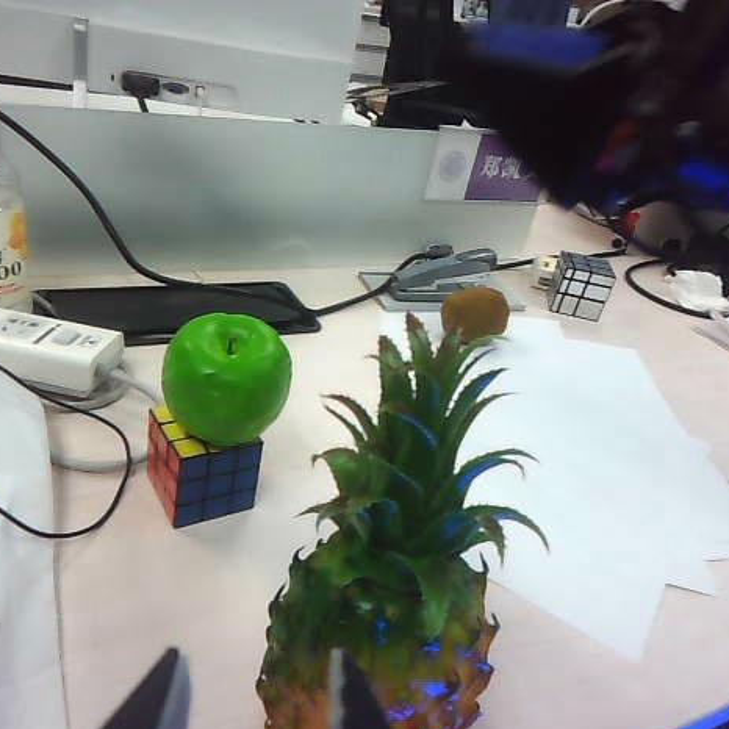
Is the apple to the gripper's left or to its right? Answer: left
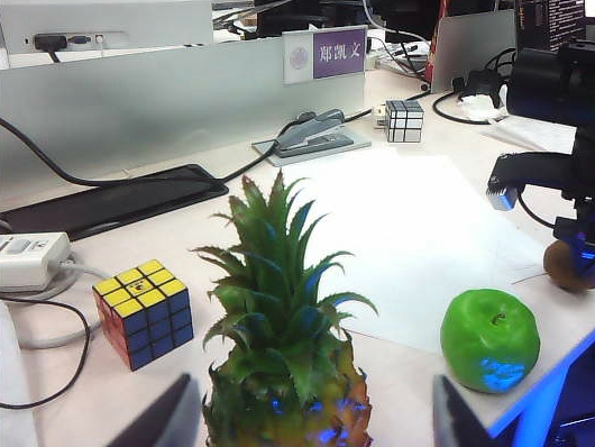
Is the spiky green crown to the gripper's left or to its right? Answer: left
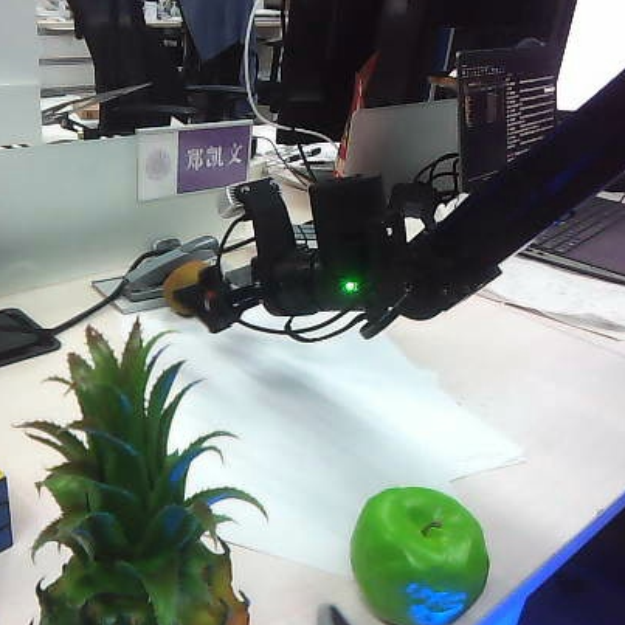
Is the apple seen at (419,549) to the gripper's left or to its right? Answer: right
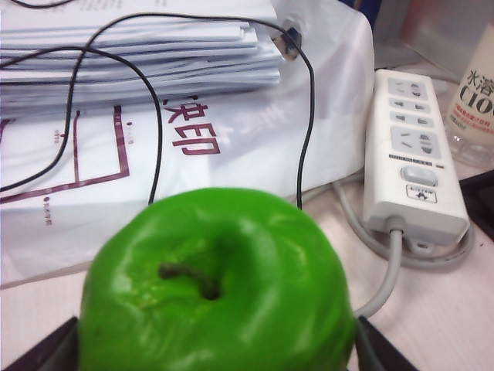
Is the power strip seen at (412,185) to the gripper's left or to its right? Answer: right
